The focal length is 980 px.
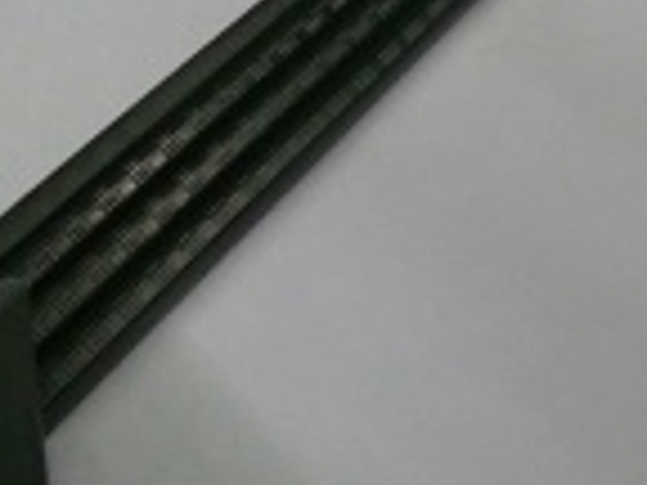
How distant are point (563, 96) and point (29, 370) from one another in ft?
0.238

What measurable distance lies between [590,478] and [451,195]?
3.7 cm

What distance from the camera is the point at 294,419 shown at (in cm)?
10.3

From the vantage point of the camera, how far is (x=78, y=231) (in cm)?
11.1

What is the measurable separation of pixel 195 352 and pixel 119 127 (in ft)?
0.097

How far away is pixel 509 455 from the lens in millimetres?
100

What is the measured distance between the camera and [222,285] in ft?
0.367

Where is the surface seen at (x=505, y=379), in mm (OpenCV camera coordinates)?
(20, 15, 104)

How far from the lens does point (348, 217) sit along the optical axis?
4.54 inches

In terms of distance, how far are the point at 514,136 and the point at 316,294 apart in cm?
3.2

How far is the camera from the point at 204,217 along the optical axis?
0.112m

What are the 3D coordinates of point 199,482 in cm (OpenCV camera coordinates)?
(-1.3, 2.5, 10.1)

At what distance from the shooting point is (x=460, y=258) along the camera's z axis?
0.367 ft

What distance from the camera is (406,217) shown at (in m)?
0.115

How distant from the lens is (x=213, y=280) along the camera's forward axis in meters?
0.113

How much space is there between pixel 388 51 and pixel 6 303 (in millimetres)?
60

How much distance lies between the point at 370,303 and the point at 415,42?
1.38 inches

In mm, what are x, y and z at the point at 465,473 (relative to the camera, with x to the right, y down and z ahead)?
(15, 24, 99)
